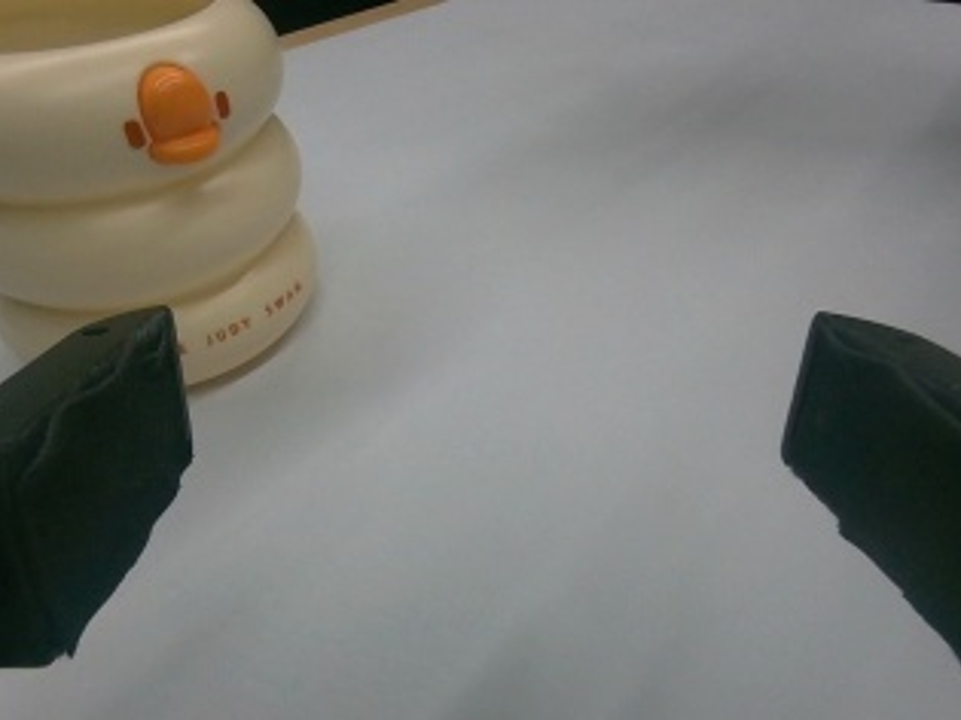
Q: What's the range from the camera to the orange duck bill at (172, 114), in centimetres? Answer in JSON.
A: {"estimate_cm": 15.2}
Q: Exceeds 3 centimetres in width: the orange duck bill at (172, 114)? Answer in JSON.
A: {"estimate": false}
